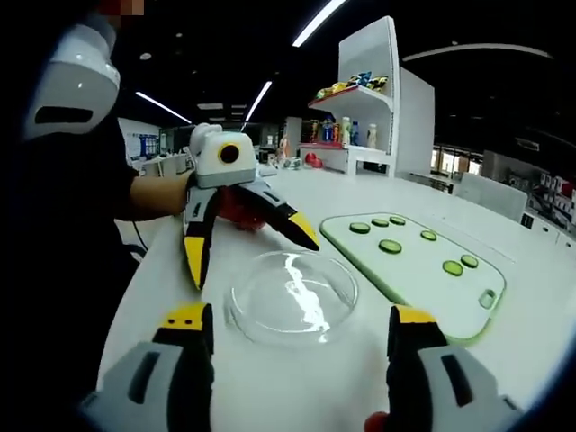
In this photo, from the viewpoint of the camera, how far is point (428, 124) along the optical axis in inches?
110.71

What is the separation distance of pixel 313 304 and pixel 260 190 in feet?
0.502

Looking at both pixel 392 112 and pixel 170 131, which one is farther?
pixel 170 131

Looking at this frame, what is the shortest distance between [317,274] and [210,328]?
0.130m

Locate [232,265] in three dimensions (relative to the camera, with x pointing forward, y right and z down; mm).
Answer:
(199, -74, 54)

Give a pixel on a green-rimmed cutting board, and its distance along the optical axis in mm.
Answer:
[449, 301], 129 mm

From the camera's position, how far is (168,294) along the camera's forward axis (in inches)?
5.44

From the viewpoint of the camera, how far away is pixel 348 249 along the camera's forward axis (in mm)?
231

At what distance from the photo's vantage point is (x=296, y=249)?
24.0cm

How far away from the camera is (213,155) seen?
0.194 m

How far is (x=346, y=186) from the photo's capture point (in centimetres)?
67.4

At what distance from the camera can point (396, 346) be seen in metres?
0.065

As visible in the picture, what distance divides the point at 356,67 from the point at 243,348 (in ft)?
6.072

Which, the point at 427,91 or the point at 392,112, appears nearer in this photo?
the point at 392,112

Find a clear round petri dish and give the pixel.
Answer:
(292, 297)

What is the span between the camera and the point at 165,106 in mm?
4270

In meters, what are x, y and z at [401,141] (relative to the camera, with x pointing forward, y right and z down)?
(2.651, 1.720, -1.252)
